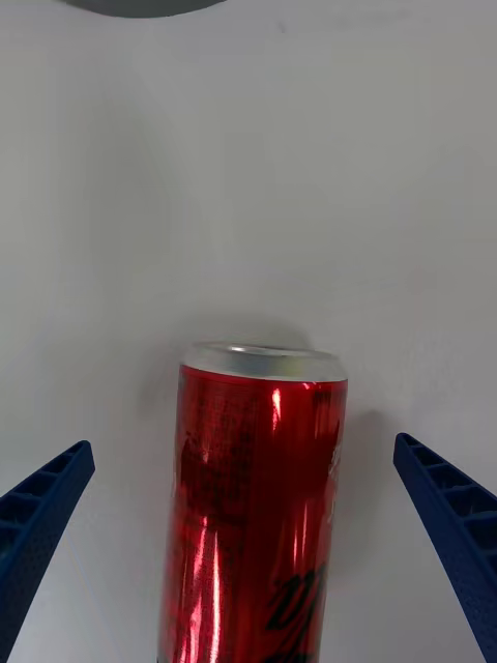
What depth would a depth sensor at the camera report for the spot at (221, 516) (millimetres)? Roughly is fine. Reply in plain English.
The spot at (221, 516) has a depth from the camera of 107 mm.
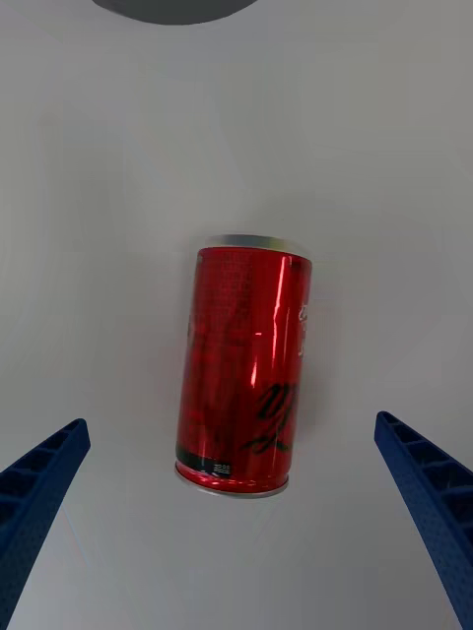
What depth would a depth sensor at the camera report for the spot at (311, 483) (millimetres)? Roughly is fine. Reply in plain English.
The spot at (311, 483) has a depth from the camera of 200 mm.
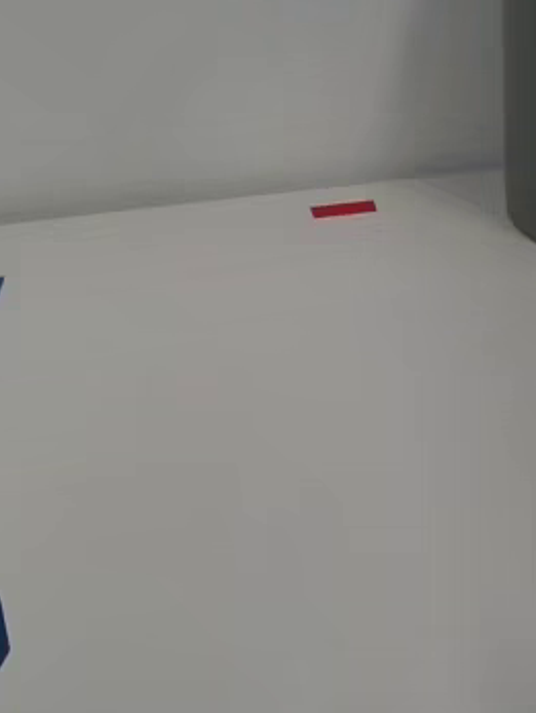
What depth would a depth sensor at the camera report for the spot at (192, 200) (millimetres)? Roughly is fine. Reply in plain English.
The spot at (192, 200) has a depth from the camera of 609 mm.
